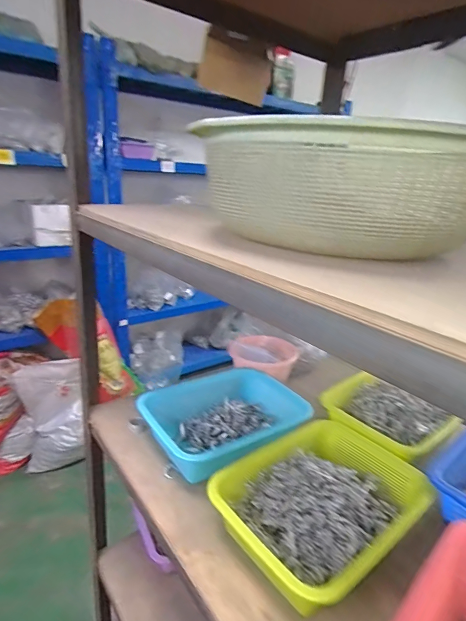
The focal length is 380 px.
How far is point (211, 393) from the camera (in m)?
0.64
